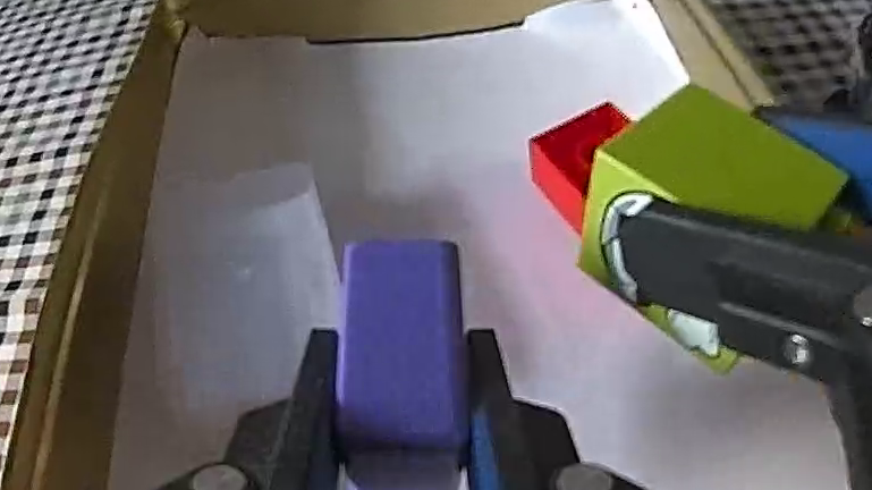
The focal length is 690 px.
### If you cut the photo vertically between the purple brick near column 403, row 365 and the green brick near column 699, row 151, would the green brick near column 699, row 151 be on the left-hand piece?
No

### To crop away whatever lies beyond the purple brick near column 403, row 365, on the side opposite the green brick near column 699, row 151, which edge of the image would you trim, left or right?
Left

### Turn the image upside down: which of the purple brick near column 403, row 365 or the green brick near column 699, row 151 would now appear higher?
The purple brick

